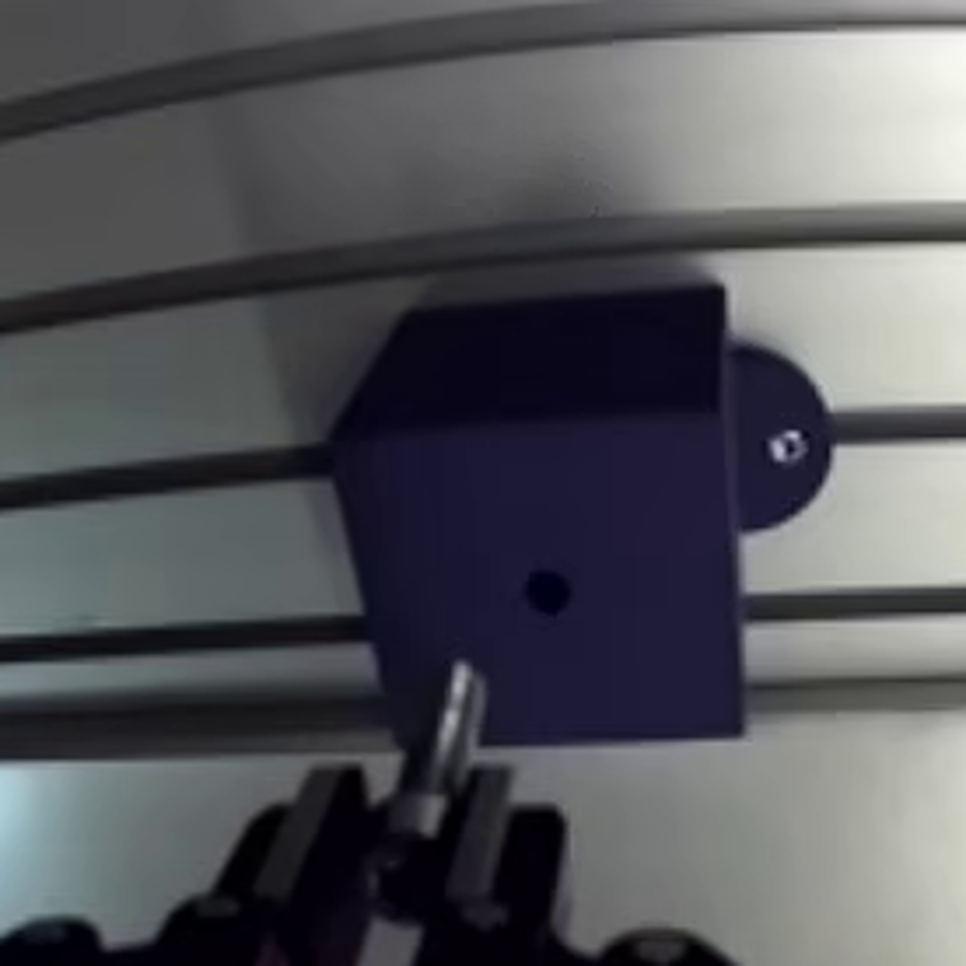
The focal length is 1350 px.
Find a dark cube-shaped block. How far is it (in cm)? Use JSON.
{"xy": [533, 456], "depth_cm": 24.4}
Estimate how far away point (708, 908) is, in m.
0.395
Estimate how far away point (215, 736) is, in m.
0.366
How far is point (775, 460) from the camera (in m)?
0.301
